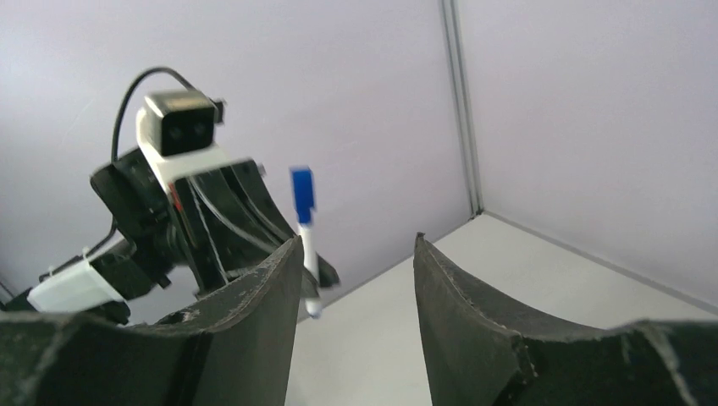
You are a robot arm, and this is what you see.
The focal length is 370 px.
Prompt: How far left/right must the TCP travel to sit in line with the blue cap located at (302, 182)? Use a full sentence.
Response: The side-to-side move that centers the gripper on the blue cap located at (302, 182) is 3.2 cm left.

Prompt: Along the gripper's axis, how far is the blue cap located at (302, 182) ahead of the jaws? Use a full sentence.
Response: The remaining forward travel before the fingers are even with the blue cap located at (302, 182) is 5.9 cm.

